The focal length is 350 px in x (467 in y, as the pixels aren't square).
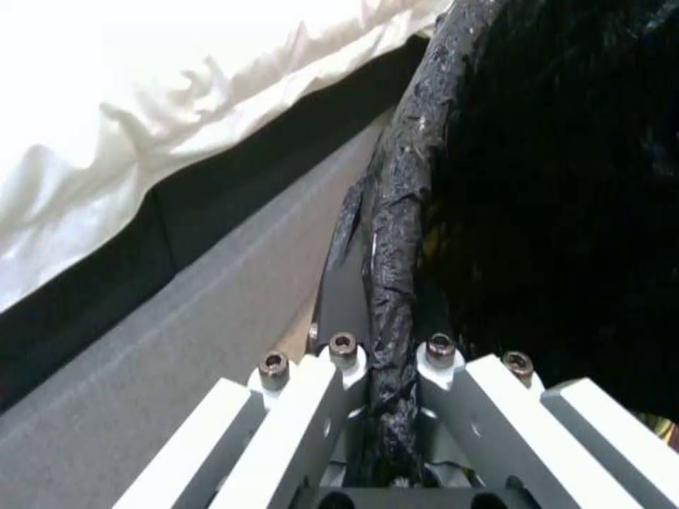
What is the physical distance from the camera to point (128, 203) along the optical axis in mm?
314

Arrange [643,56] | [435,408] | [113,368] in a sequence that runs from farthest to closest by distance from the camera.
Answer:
[113,368], [643,56], [435,408]

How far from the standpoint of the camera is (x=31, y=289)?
271 millimetres

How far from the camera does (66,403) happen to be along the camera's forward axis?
0.342 m

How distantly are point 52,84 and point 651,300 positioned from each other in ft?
1.268

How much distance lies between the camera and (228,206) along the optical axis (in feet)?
1.514

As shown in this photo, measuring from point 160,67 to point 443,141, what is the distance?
273 millimetres

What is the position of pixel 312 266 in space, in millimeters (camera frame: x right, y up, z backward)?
(-53, -10, -647)

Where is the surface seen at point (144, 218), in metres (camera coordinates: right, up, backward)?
(-0.212, 0.032, -0.371)

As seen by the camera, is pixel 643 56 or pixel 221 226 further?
pixel 221 226

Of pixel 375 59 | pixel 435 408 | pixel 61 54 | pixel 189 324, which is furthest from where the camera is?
pixel 375 59

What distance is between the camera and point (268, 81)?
39.6 cm

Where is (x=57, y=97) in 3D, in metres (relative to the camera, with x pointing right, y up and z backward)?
(-0.194, 0.083, -0.235)

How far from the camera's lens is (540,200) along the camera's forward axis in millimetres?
200

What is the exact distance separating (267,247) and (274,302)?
8.1 centimetres

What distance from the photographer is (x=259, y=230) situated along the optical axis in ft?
1.676

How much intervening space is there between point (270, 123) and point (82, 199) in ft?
0.813

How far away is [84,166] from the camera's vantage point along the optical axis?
26.2 cm

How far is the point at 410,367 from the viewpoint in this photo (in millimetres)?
91

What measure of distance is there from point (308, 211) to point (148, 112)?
325 millimetres

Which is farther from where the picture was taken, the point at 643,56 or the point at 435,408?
the point at 643,56

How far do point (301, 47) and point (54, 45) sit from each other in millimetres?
251

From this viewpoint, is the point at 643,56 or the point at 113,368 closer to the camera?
the point at 643,56
